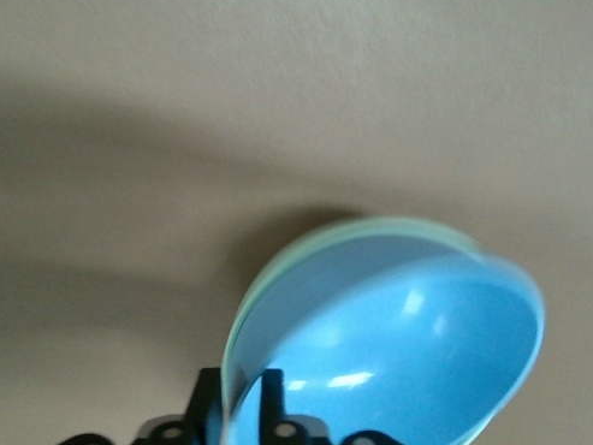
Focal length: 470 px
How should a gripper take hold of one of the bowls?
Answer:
It should pinch the bowl gently by its rim, with one finger inside and one outside, and keep it steady while lifting.
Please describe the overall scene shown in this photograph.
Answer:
A glossy blue bowl and a bowl with a pale green rim overlap at the lower right, next to the parts of a gripper. The background is a plain beige surface with soft shadows, and the picture is somewhat blurry.
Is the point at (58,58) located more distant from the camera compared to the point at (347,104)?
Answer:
no
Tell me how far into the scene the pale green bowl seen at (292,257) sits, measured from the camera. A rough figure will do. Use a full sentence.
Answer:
The camera is separated from the pale green bowl seen at (292,257) by 21cm.
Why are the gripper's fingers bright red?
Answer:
The gripper's fingers are black, not bright red.
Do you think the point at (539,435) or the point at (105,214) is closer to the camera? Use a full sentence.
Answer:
Out of the point at (539,435) and the point at (105,214), closest to the camera is the point at (105,214).
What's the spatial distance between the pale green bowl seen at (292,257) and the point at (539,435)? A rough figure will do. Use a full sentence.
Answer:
The distance from the pale green bowl seen at (292,257) to the point at (539,435) is 25cm.
